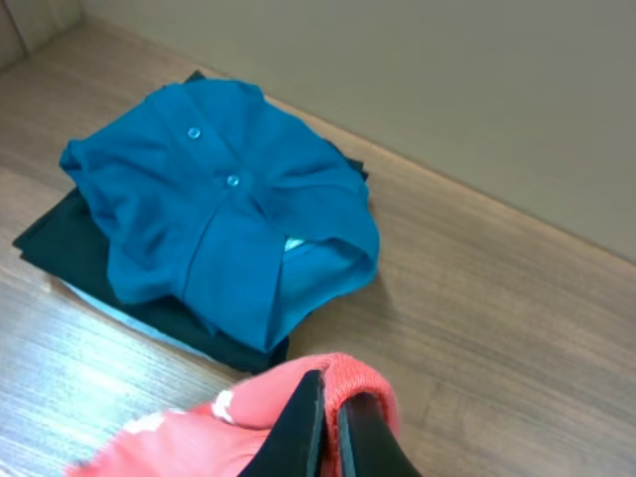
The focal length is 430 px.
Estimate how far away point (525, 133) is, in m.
0.508
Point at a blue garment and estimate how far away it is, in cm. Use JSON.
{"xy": [210, 178], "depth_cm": 39.9}
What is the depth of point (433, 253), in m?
0.530
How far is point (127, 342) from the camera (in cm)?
40.1
